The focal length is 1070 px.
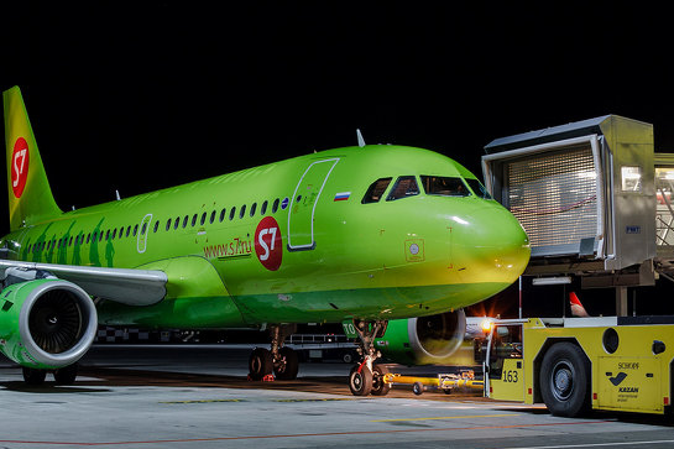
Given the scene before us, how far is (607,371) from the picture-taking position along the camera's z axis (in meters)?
14.0

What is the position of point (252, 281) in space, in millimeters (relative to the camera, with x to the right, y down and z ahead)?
(-1491, 1006, 18748)

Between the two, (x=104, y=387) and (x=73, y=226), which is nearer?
(x=104, y=387)

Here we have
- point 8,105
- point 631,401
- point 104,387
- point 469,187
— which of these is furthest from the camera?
point 8,105

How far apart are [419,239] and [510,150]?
26.1 feet

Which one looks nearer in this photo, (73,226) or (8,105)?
(73,226)

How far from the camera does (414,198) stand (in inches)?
641

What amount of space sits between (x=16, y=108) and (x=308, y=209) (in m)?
15.6

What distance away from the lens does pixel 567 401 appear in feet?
47.8

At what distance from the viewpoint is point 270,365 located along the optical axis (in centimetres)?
2254

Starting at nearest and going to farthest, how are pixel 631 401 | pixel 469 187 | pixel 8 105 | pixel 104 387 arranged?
pixel 631 401 < pixel 469 187 < pixel 104 387 < pixel 8 105

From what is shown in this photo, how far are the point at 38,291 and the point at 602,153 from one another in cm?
1094

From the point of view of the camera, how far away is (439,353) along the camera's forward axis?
20.0 m

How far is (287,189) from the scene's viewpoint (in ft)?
60.0

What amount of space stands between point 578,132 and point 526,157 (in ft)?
5.72

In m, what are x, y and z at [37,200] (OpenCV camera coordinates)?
(-8.36, -0.66, 29.43)

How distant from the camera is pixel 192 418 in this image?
13.7 m

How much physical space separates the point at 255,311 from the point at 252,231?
159cm

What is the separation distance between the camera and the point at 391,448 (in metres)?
10.6

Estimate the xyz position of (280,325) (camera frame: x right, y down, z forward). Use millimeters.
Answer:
(-1165, 2066, 21599)

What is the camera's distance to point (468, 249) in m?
15.6

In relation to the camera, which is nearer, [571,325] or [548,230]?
[571,325]

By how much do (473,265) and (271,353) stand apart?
7765 mm
